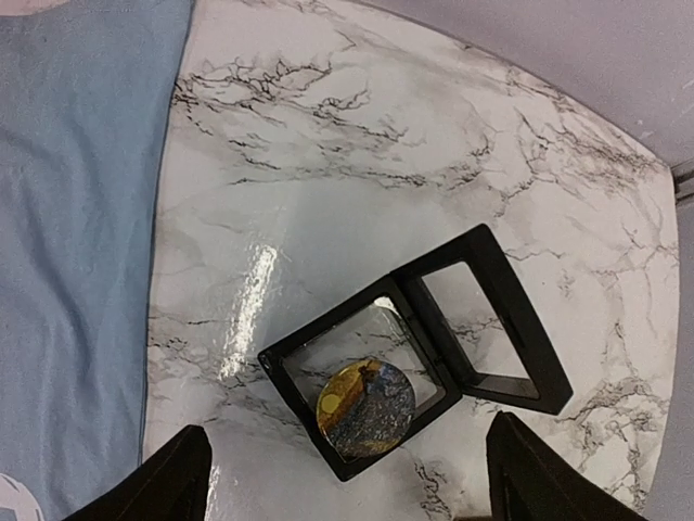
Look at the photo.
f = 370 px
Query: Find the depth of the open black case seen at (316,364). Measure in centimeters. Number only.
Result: 16.2
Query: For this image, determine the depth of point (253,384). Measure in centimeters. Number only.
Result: 15.6
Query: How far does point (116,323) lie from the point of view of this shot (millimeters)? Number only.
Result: 148
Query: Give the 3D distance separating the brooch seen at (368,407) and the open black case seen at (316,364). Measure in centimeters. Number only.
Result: 3.0
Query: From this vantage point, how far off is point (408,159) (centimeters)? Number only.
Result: 19.1
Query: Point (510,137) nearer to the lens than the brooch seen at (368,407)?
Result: no
